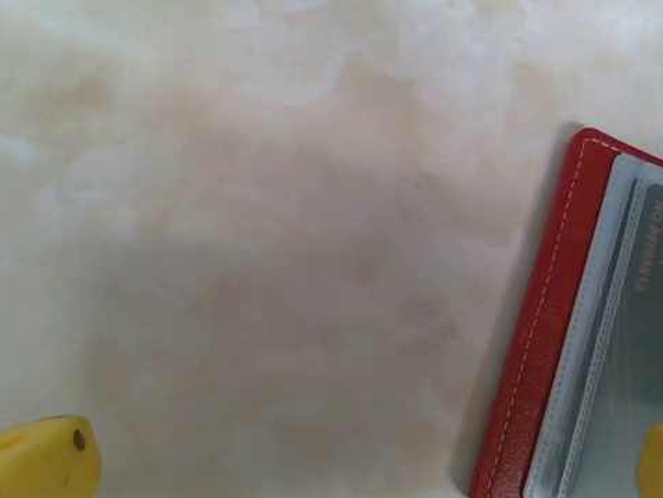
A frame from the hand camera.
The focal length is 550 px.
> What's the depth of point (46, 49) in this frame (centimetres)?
I'd estimate 13.9 cm.
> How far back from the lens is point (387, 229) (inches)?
5.6 in.
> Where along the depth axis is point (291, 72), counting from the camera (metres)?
Its depth is about 0.144 m.
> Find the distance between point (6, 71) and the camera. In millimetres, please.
Close to 138 mm.
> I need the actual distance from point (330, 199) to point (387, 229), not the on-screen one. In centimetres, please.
About 1.7 cm, straight-line.
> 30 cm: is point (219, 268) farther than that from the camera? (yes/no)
no
